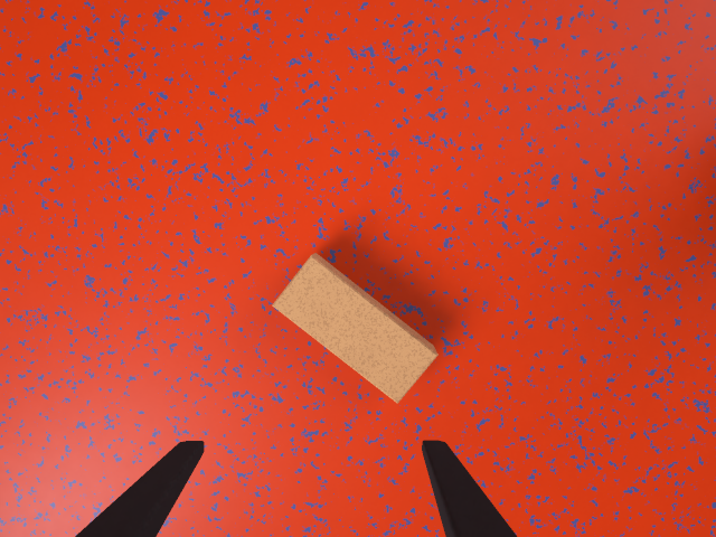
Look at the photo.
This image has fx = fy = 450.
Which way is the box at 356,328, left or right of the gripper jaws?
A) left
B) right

B)

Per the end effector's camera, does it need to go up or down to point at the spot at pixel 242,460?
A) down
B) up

A)

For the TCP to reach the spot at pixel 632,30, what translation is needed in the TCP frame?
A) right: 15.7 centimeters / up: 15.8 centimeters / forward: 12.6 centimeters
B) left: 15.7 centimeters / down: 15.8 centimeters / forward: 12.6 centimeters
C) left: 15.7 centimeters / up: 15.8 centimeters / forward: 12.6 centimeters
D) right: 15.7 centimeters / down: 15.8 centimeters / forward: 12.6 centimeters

A)

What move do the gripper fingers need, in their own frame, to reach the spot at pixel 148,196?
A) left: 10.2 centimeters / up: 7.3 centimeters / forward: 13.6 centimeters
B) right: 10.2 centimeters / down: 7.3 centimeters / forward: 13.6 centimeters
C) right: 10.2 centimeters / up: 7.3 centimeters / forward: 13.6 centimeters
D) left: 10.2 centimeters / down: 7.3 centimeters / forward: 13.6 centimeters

A)

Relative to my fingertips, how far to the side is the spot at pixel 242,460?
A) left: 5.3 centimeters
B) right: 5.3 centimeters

A)

